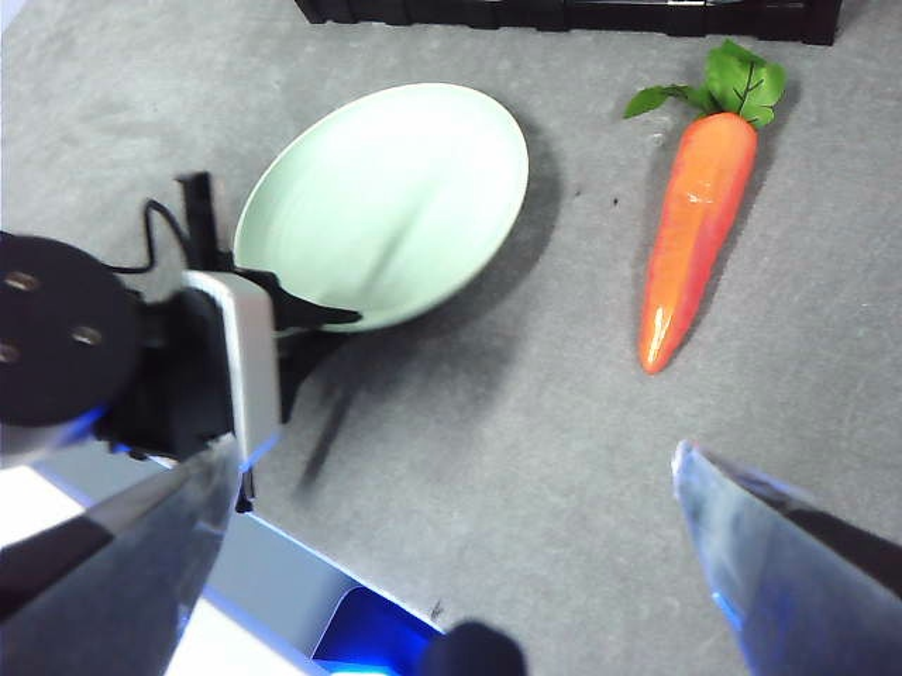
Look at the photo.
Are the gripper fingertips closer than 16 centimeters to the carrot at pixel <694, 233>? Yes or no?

no

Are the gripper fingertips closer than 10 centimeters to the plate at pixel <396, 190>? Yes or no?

no

